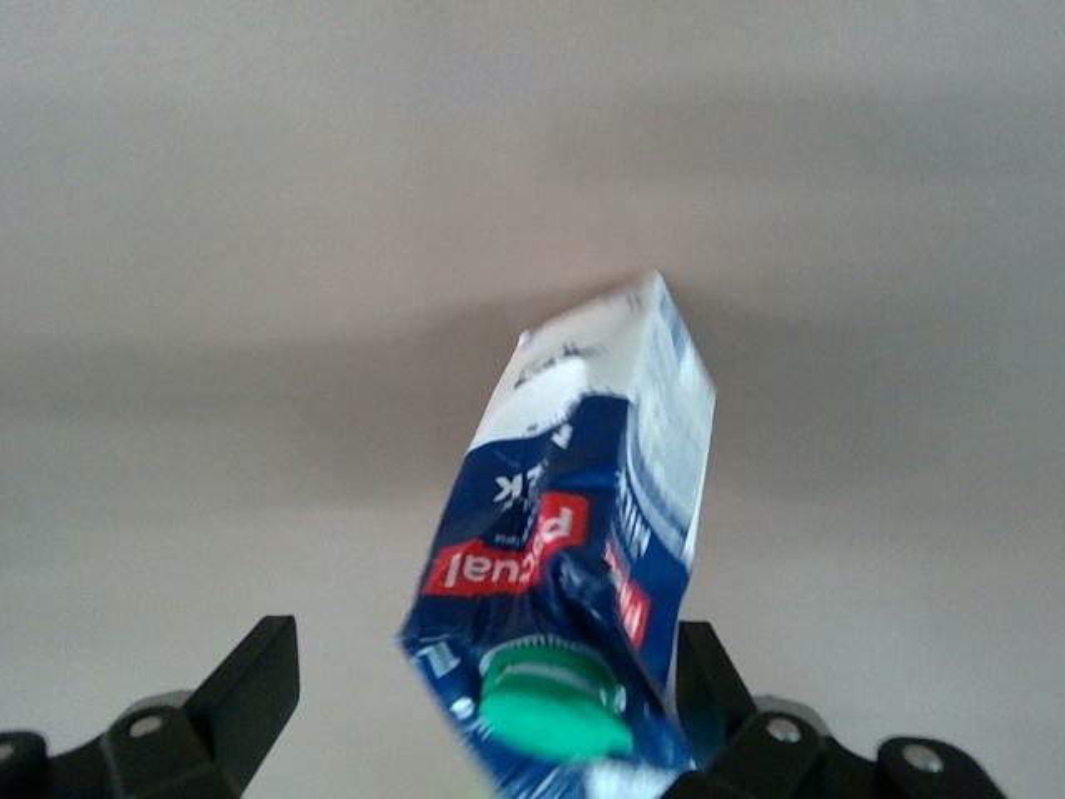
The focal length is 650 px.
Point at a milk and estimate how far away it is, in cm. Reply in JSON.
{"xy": [583, 481], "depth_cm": 17.8}
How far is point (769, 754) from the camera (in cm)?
9.8
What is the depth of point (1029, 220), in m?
0.284
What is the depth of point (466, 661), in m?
0.148
